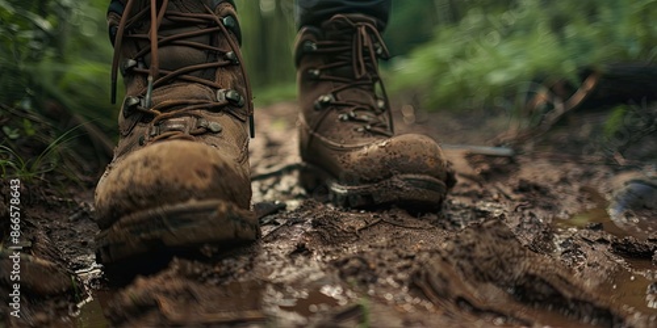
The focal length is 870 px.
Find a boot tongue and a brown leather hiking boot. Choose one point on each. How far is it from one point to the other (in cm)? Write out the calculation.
Boot tongue: at (355, 58), depth ~ 87.3 cm
Brown leather hiking boot: at (359, 123), depth ~ 86.0 cm
Difference across the image ~ 6.6 cm
Depth difference = 87.3 - 86.0 = 1.3 cm
Total distance = sqrt(difference across the image**2 + depth difference**2) = sqrt(6.6**2 + 1.3**2) = 6.7 cm
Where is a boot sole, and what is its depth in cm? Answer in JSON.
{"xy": [176, 230], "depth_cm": 60.4}
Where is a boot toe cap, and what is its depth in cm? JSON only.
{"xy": [170, 179], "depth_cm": 60.9}
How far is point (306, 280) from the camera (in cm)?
60.3
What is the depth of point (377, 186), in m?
0.786
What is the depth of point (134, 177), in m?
0.618
